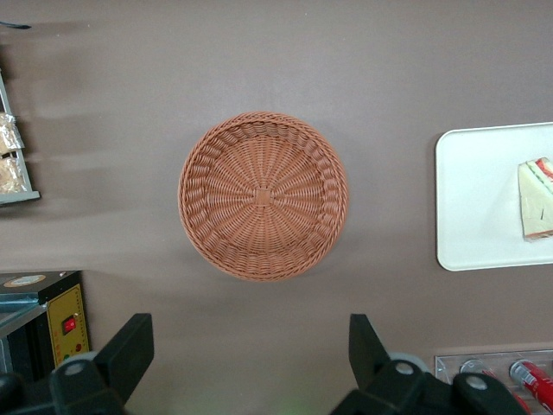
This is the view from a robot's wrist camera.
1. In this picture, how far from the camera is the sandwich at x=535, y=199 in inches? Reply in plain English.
That's 23.8 inches.
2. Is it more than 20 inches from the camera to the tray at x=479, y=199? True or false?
true
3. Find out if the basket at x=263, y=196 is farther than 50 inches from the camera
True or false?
false
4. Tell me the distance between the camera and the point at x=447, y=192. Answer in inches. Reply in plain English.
24.4 inches or so.
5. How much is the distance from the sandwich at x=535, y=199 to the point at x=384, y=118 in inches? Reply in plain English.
12.2 inches or so.
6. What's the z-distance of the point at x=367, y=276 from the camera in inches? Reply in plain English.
It's about 25.4 inches away.
